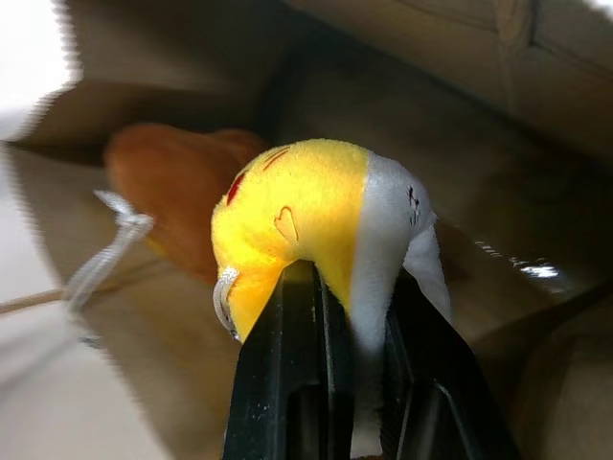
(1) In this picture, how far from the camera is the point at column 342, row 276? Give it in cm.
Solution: 6.8cm
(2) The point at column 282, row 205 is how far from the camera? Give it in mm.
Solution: 84mm
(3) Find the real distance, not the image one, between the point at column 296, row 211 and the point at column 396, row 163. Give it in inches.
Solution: 1.0in
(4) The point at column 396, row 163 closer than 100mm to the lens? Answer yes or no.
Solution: yes
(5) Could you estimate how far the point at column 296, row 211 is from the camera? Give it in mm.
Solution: 79mm
